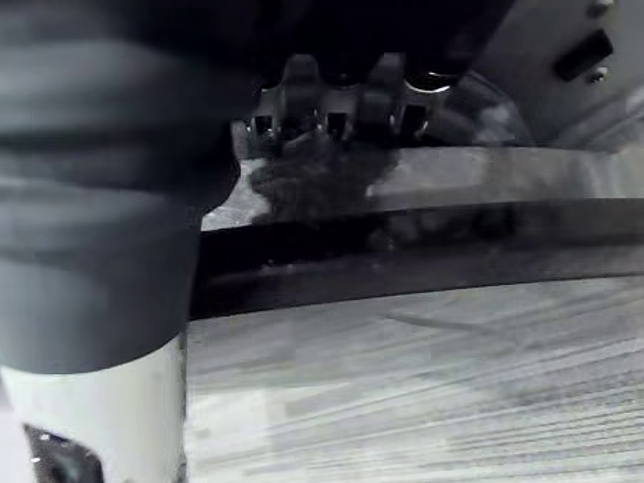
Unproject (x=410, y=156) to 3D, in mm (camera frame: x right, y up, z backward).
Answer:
(21, 21, -105)

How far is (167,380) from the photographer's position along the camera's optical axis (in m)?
0.078

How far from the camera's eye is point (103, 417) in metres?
0.073

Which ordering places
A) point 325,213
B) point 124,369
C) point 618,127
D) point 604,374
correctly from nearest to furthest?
point 124,369, point 325,213, point 618,127, point 604,374

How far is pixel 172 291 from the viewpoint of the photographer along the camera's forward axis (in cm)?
6.9

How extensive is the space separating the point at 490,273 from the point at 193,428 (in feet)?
3.804

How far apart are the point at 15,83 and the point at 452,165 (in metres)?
0.090

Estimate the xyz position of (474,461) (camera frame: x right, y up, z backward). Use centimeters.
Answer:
(20.9, -30.4, -57.5)

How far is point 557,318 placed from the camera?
0.534 metres

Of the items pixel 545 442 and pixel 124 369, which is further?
pixel 545 442

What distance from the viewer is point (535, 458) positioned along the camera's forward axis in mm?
527

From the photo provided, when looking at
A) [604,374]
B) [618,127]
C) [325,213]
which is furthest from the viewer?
[604,374]

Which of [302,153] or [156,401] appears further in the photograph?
[302,153]

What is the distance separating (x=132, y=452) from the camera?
0.262ft

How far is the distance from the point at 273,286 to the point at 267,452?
0.894 metres

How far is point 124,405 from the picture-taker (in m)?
0.073

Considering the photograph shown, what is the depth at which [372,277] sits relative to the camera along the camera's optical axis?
0.312 feet

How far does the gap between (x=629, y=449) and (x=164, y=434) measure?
1.855 ft

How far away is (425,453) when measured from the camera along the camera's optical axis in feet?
2.045

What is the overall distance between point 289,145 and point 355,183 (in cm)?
1.9

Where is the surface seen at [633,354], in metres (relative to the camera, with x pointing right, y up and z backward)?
(0.341, -0.125, -0.479)

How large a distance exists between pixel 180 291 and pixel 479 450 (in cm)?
62.2
